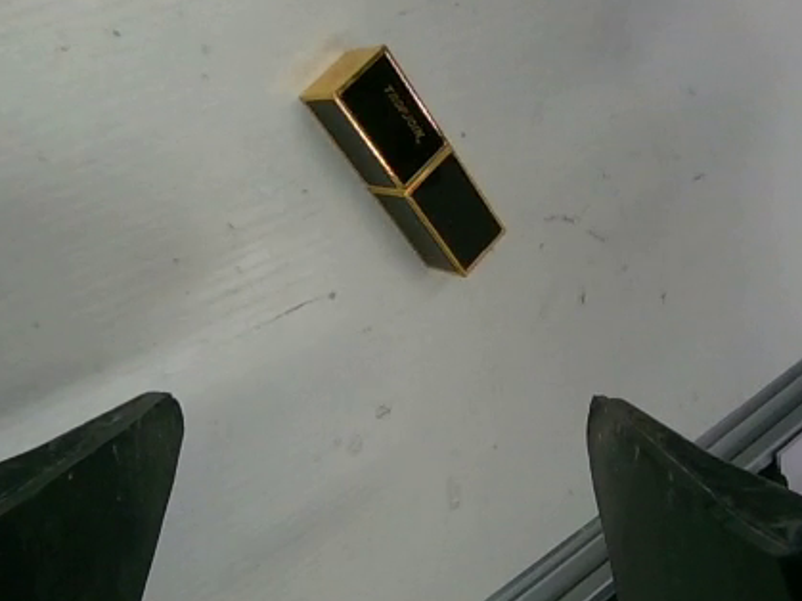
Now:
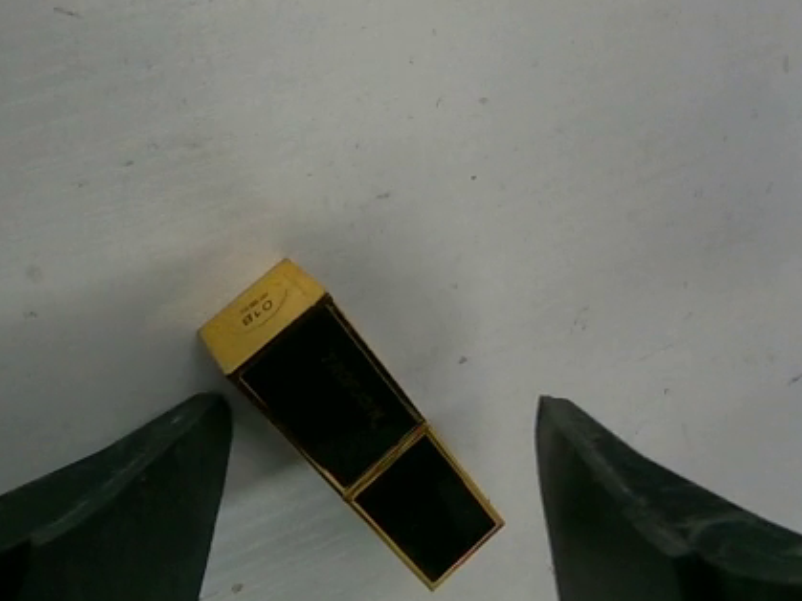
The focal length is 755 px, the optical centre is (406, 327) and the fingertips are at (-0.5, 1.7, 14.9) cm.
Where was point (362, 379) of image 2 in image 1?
[409, 107]
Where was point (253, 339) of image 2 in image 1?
[343, 79]
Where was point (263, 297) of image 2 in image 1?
[340, 65]
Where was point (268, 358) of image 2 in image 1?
[355, 85]
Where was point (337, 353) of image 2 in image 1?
[393, 86]
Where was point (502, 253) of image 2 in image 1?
[480, 59]
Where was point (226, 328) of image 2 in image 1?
[321, 84]
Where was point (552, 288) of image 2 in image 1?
[515, 87]
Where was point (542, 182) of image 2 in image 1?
[500, 10]
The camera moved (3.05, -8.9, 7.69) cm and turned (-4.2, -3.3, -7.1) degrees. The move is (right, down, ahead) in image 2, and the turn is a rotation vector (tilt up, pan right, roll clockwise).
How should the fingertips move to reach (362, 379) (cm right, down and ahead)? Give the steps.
Match in image 1: (409, 107)
Lens distortion: small
Without the rotation = (409, 107) rotated by (4.2, 3.3, 7.1) degrees = (485, 50)
Disparity in y = 50 − 379 = -329 px
Pixels from centre = 50 − 327 = -277 px
Depth = (focal length × move down − pixels from centre × move ahead) / disparity = (755 × (-8.9) − (-277) × 7.69) / (-329) = (-6719.5 − (-2130.13)) / (-329) = -4589.37 / (-329) = 13.9 cm
Right of the camera = (x − centre x) × depth / focal length = (362 − 406) × 13.9 / 755 = -0.8 cm
Down from the camera = (y − centre y) × depth / focal length = (379 − 327) × 13.9 / 755 = 1.0 cm
From the fingertips = (right, down, depth) − fingertips = (-0.8, 1.0, 13.9) − (-0.5, 1.7, 14.9) = (-0.3, -0.7, -1.0) cm
Would closing now pinch that exact spot? maybe
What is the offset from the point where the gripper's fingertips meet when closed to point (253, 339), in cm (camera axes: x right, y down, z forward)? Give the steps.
Match in image 1: (343, 79)
Lens distortion: small
Without the rotation = (343, 79) rotated by (4.2, 3.3, 7.1) degrees = (421, 13)
Disparity in y = 13 − 339 = -326 px
Pixels from centre = 13 − 327 = -314 px
Depth = (focal length × move down − pixels from centre × move ahead) / disparity = (755 × (-8.9) − (-314) × 7.69) / (-326) = (-6719.5 − (-2414.66)) / (-326) = -4304.84 / (-326) = 13.2 cm
Right of the camera = (x − centre x) × depth / focal length = (253 − 406) × 13.2 / 755 = -2.7 cm
Down from the camera = (y − centre y) × depth / focal length = (339 − 327) × 13.2 / 755 = 0.2 cm
From the fingertips = (right, down, depth) − fingertips = (-2.7, 0.2, 13.2) − (-0.5, 1.7, 14.9) = (-2.2, -1.5, -1.7) cm
Would closing now pinch that exact spot? no
